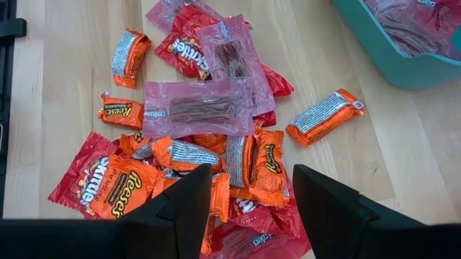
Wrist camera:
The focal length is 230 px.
Is the teal bowl at (415, 73) to your left, gripper-wise?
Answer: no
Is the pink wrapper at (189, 108) to your left, gripper-wise?
Answer: yes
Is the orange candy wrapper at (340, 107) to your left, gripper-wise?
Answer: no
What's the end-effector-frame vertical offset between the gripper's line and the teal bowl at (415, 73) (inches)?
Answer: 1.3 up
Forward distance along the gripper's axis, fingertips to the teal bowl at (415, 73) (inches)? Number only.
Answer: 4.4
